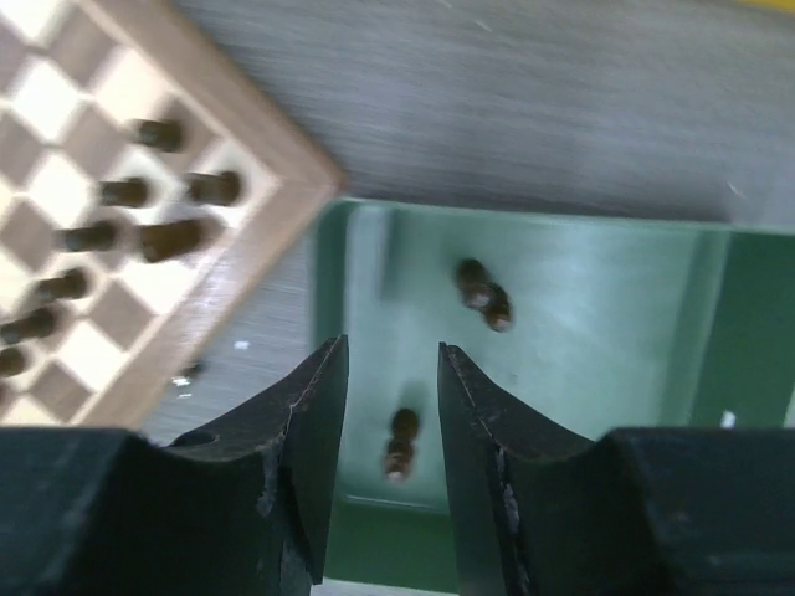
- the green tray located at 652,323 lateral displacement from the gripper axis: Right: 5 inches
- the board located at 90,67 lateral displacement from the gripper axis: Left: 6 inches
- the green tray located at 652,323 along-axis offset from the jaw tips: 3 inches
